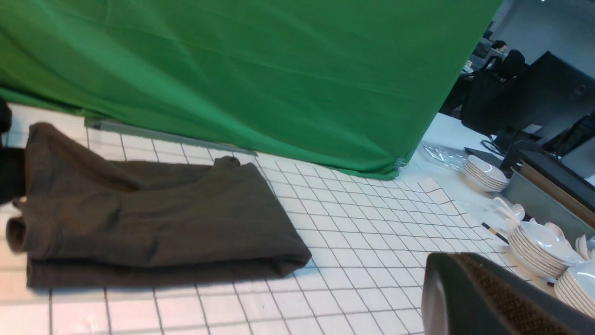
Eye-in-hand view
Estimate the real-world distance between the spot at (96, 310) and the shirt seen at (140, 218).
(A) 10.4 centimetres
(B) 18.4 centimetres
A

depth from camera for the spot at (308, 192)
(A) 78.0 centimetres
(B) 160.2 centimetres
A

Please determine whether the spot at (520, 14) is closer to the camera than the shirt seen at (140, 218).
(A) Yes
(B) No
B

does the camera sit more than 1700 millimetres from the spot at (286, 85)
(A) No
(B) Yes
A

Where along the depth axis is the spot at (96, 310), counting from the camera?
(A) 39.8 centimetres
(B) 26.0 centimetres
A

